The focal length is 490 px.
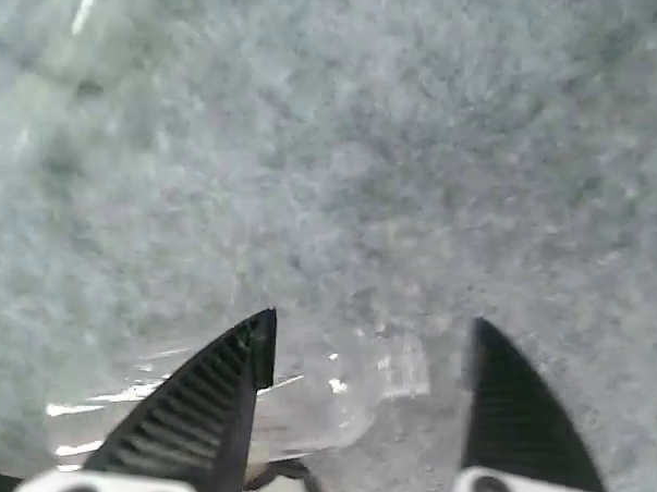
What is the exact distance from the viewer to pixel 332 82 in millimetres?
136

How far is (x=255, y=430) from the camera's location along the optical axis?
0.619 feet

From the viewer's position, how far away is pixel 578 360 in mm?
169

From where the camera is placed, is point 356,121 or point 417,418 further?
point 417,418

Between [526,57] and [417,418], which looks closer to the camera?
[526,57]

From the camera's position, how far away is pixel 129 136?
0.477 feet

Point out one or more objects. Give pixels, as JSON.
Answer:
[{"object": "clear bottle", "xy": [332, 396]}]

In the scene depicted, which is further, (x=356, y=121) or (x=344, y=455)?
(x=344, y=455)

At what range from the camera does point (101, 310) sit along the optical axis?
0.171 m

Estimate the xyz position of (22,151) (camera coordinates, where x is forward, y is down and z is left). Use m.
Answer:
(0.149, -0.028, 0.092)

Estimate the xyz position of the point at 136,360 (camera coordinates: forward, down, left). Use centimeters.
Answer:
(17.9, 4.2, 7.0)

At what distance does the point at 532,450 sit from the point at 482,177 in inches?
3.22

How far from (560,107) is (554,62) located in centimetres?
1.2

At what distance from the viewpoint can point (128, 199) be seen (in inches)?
6.04

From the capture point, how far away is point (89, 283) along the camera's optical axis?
16.7 centimetres

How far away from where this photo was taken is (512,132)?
0.138 metres

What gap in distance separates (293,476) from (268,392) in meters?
0.042

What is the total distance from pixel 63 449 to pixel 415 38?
0.203m
